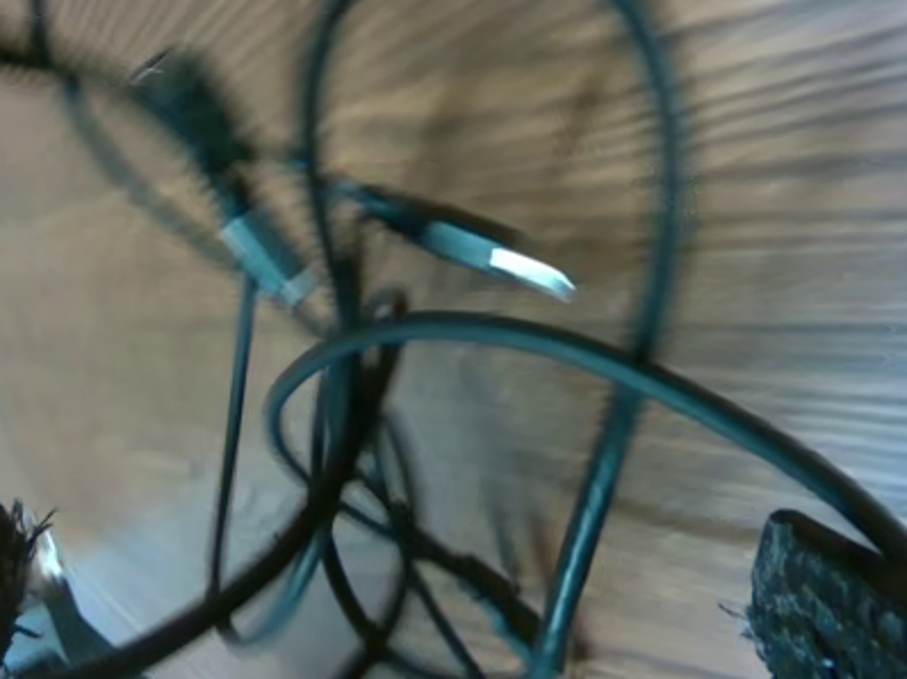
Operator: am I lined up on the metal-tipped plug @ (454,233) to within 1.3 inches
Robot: yes
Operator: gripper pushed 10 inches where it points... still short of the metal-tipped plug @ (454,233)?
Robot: no
